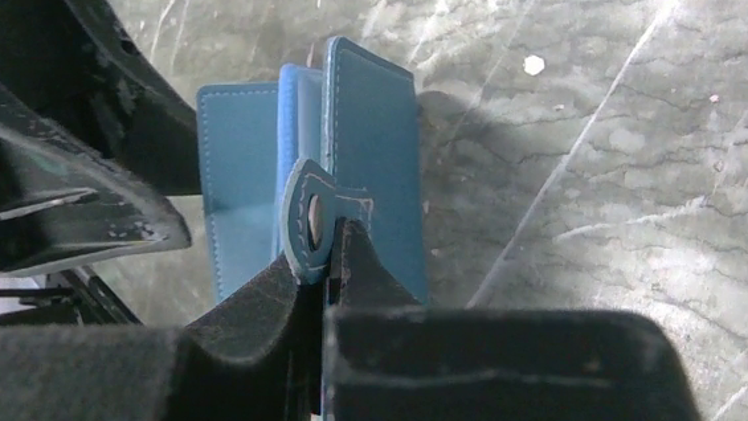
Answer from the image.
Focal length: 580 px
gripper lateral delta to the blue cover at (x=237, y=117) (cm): left: 3.7
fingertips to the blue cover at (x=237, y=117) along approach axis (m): 0.059
